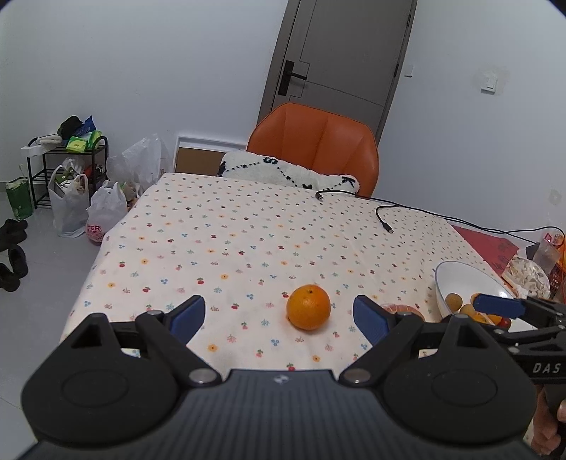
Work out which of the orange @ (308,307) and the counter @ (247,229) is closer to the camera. orange
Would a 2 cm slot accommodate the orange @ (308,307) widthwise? No.
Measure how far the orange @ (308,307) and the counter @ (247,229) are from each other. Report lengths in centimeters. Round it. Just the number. 17
